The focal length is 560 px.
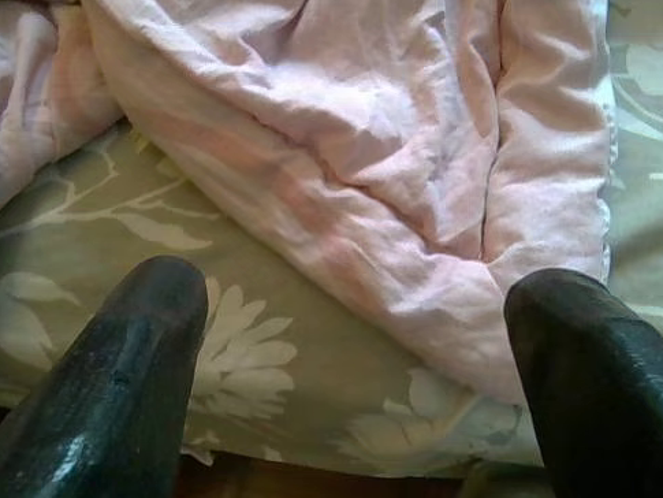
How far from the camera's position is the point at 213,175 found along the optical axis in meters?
0.23

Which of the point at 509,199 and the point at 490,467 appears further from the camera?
the point at 490,467

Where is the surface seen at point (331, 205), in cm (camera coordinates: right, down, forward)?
(0.0, -1.7, 22.4)

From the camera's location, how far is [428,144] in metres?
0.23

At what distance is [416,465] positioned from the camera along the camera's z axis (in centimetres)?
27.9

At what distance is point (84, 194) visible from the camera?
0.26 m

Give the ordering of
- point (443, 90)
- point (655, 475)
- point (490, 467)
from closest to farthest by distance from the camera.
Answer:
point (655, 475), point (443, 90), point (490, 467)

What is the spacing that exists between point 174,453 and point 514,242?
0.568 feet

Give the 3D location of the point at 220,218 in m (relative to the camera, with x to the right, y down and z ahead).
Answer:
(-0.050, -0.014, 0.248)

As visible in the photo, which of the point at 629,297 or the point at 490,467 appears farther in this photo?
the point at 490,467

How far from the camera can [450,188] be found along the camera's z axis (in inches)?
9.03

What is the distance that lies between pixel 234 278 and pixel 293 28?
0.11 m

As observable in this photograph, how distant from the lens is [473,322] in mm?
212

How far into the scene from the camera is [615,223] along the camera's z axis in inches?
9.36

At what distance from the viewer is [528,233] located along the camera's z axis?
0.22 meters

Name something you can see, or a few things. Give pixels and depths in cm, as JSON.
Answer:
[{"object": "pink cartoon blanket", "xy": [397, 138], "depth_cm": 23.0}]

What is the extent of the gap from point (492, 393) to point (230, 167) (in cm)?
14.1

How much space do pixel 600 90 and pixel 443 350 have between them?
0.421 ft
